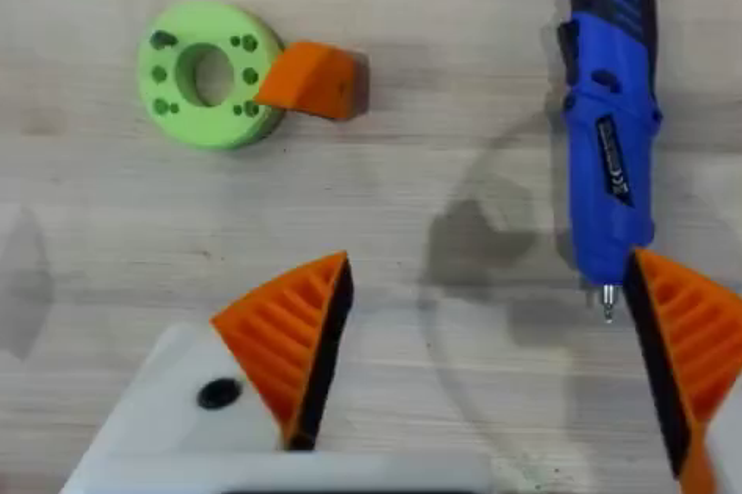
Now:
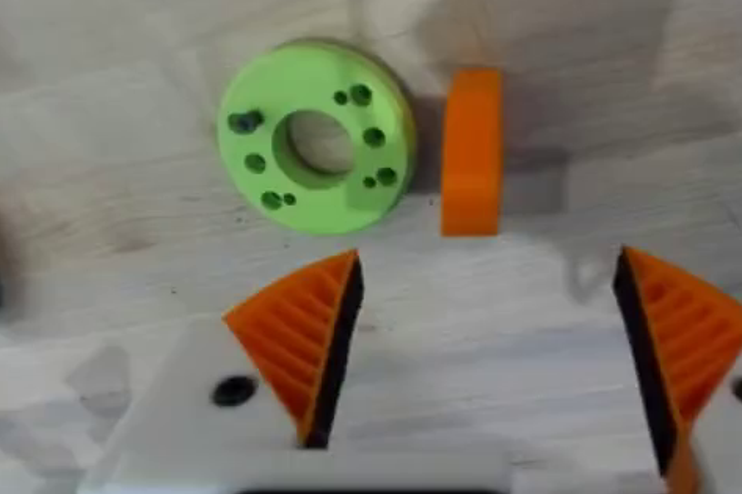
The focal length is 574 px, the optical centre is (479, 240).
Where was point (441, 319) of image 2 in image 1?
[266, 256]
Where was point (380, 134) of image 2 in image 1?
[255, 75]
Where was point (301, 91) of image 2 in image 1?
[209, 29]
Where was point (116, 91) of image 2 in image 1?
[82, 8]
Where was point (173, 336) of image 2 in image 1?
[38, 220]
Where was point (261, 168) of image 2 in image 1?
[161, 79]
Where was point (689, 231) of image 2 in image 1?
[472, 221]
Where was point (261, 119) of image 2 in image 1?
[174, 42]
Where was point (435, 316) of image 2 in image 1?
[261, 252]
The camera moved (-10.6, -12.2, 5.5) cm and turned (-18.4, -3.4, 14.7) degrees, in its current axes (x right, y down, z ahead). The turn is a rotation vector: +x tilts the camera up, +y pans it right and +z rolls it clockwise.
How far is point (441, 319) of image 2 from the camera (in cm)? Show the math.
Match in image 1: (266, 256)
Lens distortion: small
Without the rotation = (266, 256) rotated by (18.4, 3.4, -14.7) degrees = (286, 121)
Shift in y = 121 - 319 = -198 px
Pixels from centre = 121 - 240 = -119 px
Depth = (focal length * move down - pixels from centre * move ahead) / shift = (574 * (-12.2) - (-119) * 5.5) / (-198) = (-7002.8 - (-654.5)) / (-198) = -6348.3 / (-198) = 32.1 cm
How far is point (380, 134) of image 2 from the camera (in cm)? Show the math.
Match in image 1: (255, 75)
Lens distortion: small
Without the rotation = (255, 75) rotated by (18.4, 3.4, -14.7) degrees = (202, -73)
Shift in y = -73 - 134 = -207 px
Pixels from centre = -73 - 240 = -313 px
Depth = (focal length * move down - pixels from centre * move ahead) / shift = (574 * (-12.2) - (-313) * 5.5) / (-207) = (-7002.8 - (-1721.5)) / (-207) = -5281.3 / (-207) = 25.5 cm
